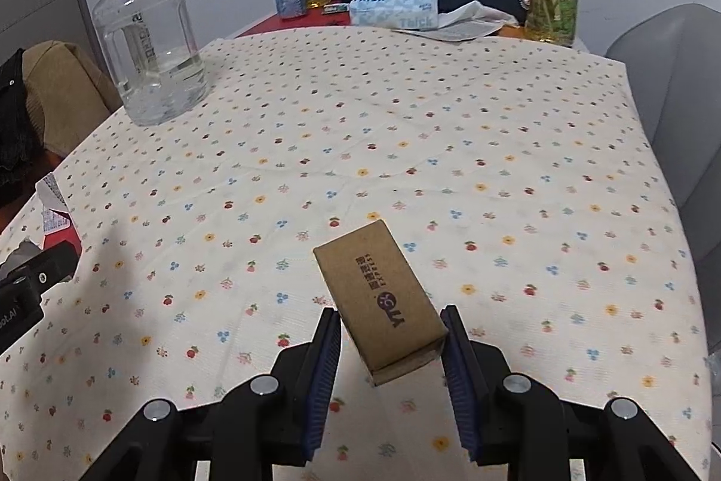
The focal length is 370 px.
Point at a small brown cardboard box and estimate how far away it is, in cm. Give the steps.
Location: (395, 328)
Opposite edges: (343, 319), (419, 283)
Apparent size = √((419 - 343)² + (319 - 283)²) = 84 px
Physical size ≈ 2.6 cm
Distance from the camera = focal length · physical size / apparent size = 370 · 2.6 / 84 = 11.5 cm
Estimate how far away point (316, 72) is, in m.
0.424
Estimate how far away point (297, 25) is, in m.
0.620
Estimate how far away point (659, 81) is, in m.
0.450
